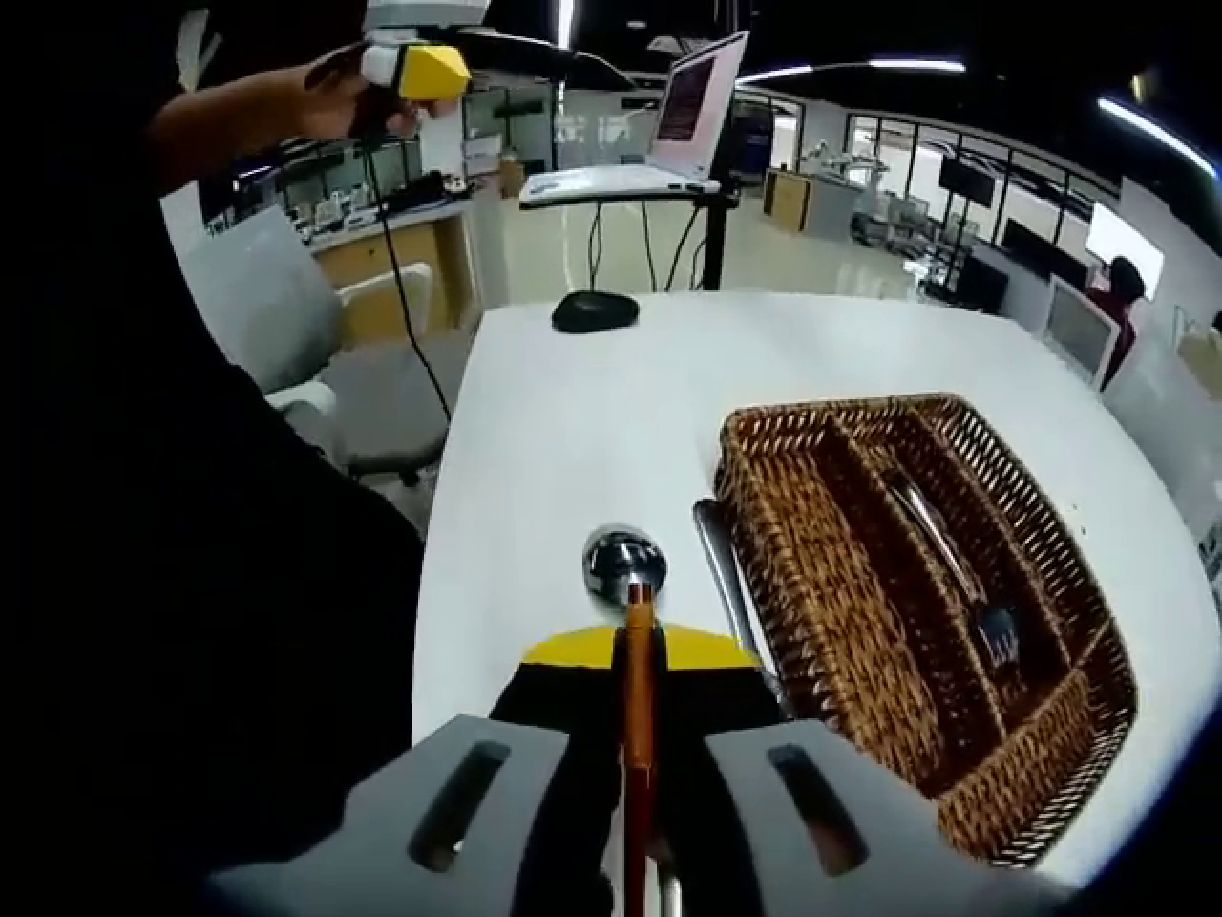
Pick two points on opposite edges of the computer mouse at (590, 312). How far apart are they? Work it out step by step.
Actual span: about 9.6 cm
Endpoints: (554, 312), (638, 312)
Span in the image = 638 - 554 = 84 px
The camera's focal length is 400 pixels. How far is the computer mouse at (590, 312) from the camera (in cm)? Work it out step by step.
Distance = focal length * actual span / span in the image = 400 * 9.6 / 84 = 45.7 cm
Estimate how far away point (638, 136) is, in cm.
509.7
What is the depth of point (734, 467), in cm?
23.1
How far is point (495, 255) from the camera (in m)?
2.128
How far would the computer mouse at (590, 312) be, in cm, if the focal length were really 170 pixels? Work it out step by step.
Distance = focal length * actual span / span in the image = 170 * 9.6 / 84 = 19.4 cm
